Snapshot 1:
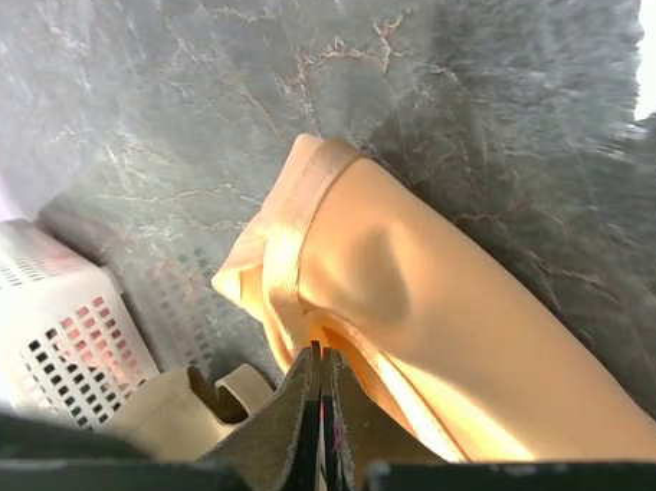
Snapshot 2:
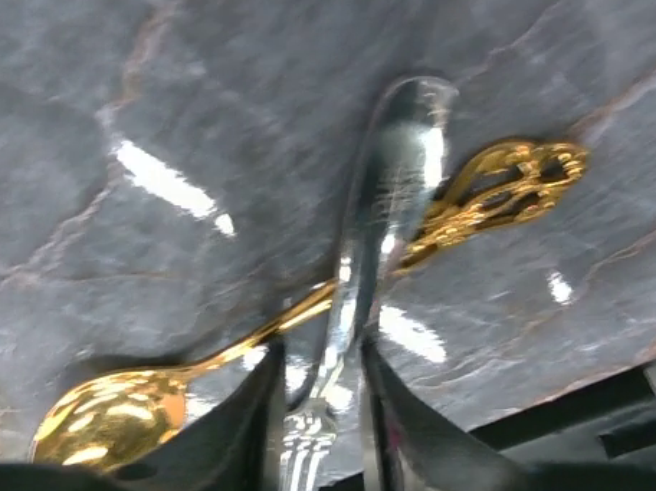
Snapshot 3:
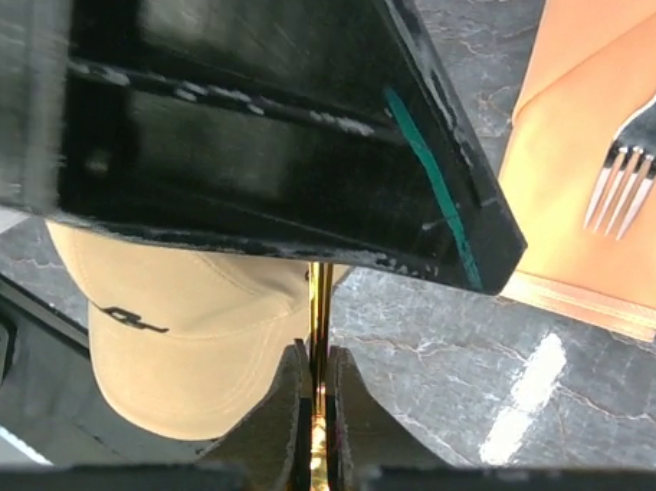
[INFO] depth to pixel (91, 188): 7.8 cm
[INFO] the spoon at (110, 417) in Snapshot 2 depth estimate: 14.4 cm
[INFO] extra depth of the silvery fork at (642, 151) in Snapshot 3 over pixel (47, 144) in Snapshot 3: 17.7 cm
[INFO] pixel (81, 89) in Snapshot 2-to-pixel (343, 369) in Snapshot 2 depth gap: 5.5 cm
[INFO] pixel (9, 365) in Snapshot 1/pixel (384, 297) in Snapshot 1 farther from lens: Pixel (9, 365) in Snapshot 1
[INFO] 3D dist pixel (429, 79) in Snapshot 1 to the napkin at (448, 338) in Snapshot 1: 5.4 cm
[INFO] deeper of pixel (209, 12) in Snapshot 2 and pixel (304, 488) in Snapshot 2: Pixel (304, 488) in Snapshot 2
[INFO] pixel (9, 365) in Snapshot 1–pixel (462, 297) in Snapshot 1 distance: 35.9 cm
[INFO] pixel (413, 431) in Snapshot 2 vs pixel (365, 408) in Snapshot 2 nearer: Pixel (413, 431) in Snapshot 2
